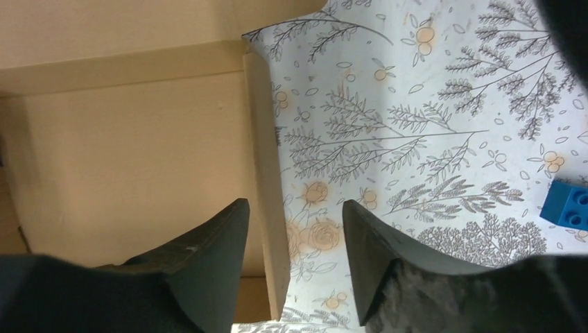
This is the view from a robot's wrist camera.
If the arm reached for the image centre instead of the small blue brick at (x=564, y=211), which way would it need to shift to reach the small blue brick at (x=564, y=211), right or left? Format: JSON
Answer:
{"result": "right"}
If this picture were projected onto a translucent screen, which side would the paper box at (x=137, y=133) be on for someone watching from behind it: right or left? Format: JSON
Answer:
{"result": "right"}
